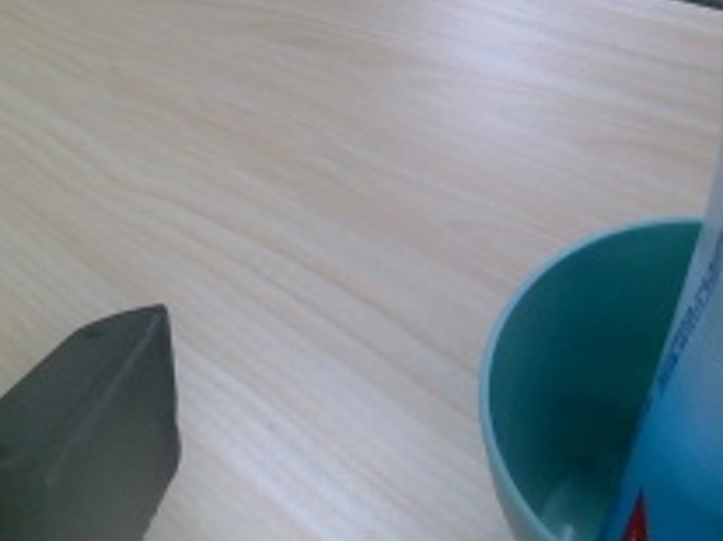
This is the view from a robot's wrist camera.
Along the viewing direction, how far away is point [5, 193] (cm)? 38.3
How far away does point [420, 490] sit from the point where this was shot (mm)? 242
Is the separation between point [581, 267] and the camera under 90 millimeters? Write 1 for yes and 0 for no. 0
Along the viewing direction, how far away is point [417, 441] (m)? 0.253
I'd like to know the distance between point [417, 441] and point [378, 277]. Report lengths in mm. 74
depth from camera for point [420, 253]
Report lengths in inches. 12.0
